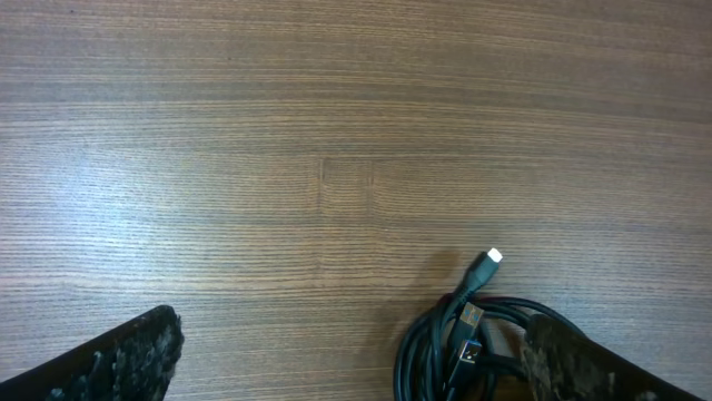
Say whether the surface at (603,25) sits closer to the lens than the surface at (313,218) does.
no
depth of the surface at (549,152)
0.293 meters
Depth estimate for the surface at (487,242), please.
0.272 meters
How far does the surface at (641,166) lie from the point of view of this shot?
0.302 meters
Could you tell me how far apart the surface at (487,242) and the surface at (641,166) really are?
0.157 meters
